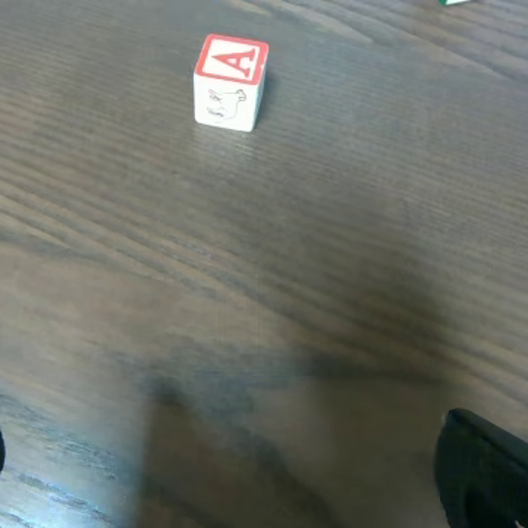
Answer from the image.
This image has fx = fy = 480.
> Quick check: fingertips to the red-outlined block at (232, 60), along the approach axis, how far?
Still 0.169m.
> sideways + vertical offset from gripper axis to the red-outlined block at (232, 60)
Shift 0.008m right and 0.060m up.
